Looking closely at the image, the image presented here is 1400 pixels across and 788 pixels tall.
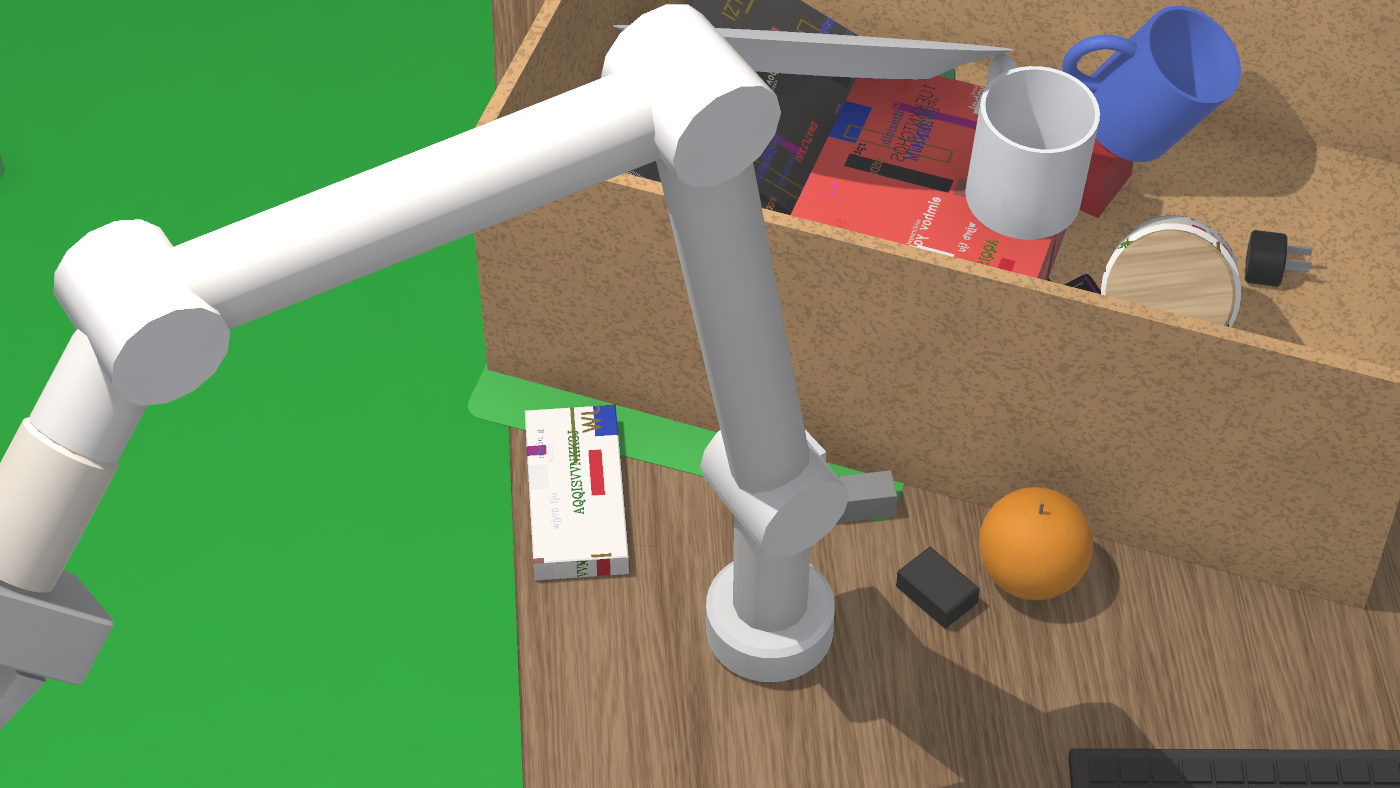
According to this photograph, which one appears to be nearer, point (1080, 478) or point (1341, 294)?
point (1080, 478)

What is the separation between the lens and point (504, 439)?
2.726 meters

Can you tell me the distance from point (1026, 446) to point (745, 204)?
0.431m

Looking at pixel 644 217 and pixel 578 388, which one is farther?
pixel 578 388

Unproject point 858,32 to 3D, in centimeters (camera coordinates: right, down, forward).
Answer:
(11.9, -27.1, 210.2)

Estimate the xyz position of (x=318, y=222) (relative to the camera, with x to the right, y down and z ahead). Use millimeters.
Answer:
(-180, -81, 1324)

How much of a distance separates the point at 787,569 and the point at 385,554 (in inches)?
40.23

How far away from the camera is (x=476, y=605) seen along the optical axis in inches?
102.51

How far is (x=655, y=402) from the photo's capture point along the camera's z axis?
73.60 inches

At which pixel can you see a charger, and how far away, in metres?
(1272,258), 1.924 metres

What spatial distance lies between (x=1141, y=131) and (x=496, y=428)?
975 mm

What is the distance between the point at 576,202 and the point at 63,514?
0.497 metres

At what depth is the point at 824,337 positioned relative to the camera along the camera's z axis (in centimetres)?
175.8

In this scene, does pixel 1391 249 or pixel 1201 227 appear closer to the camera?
pixel 1201 227

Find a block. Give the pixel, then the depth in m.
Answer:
(937, 587), 1.770 m

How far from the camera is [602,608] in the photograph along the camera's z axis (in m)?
1.784

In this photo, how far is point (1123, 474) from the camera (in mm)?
1761

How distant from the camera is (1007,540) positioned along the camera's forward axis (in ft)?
5.729

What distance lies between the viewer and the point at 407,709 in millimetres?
2533
